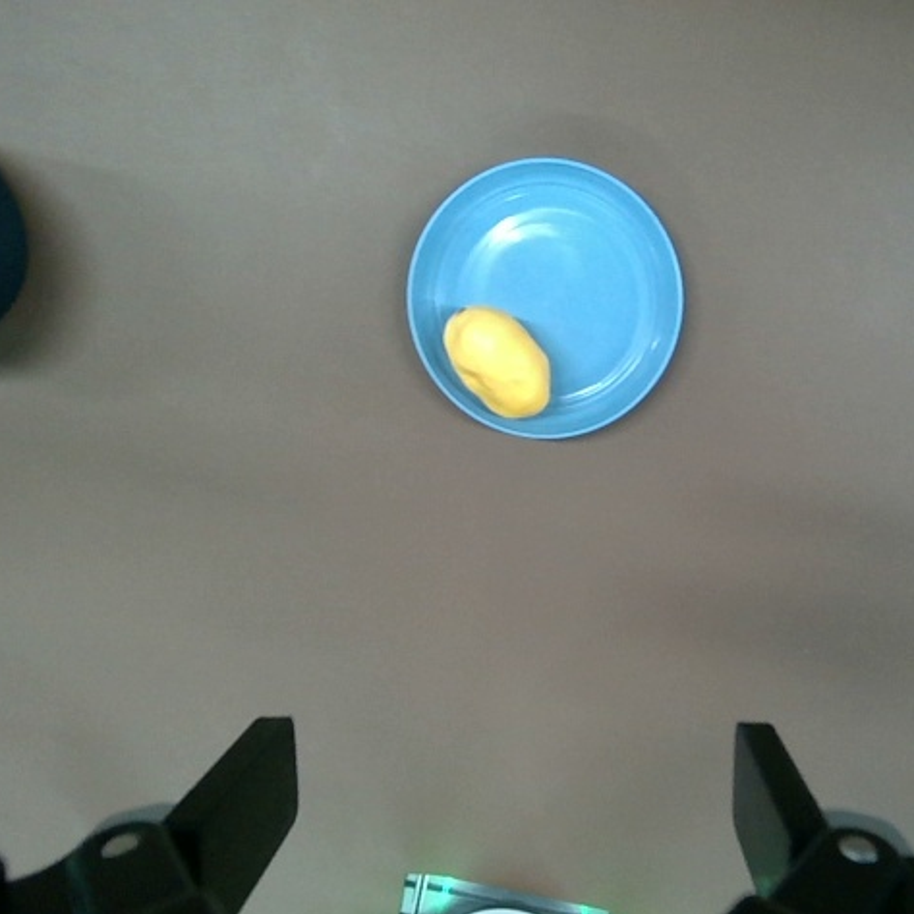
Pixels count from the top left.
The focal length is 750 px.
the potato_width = 6.0 centimetres
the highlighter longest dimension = not in view
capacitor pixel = can't see any capacitor
